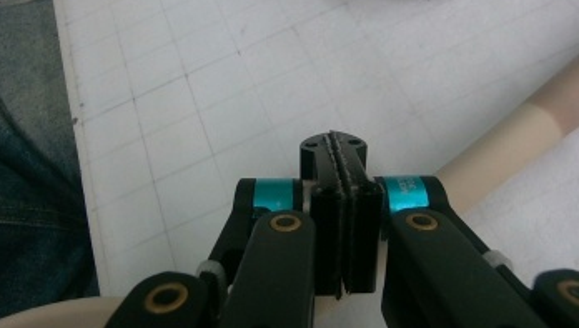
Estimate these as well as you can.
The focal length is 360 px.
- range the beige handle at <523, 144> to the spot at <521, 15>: 6 cm
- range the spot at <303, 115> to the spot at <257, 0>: 6 cm
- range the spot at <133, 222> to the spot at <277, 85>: 7 cm
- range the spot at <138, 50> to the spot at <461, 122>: 13 cm
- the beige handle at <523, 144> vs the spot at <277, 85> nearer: The beige handle at <523, 144>
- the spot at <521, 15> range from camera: 13 cm
